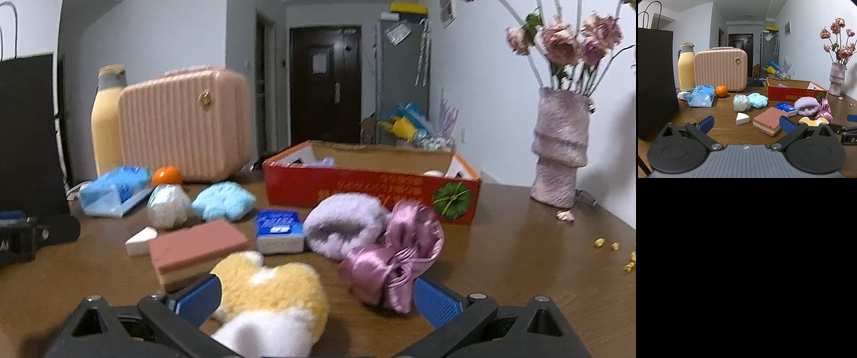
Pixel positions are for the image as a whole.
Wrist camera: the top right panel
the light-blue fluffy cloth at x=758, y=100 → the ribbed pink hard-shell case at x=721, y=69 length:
26.6 cm
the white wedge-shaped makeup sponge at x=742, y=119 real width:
4.1 cm
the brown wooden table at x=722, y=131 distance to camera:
26.3 cm
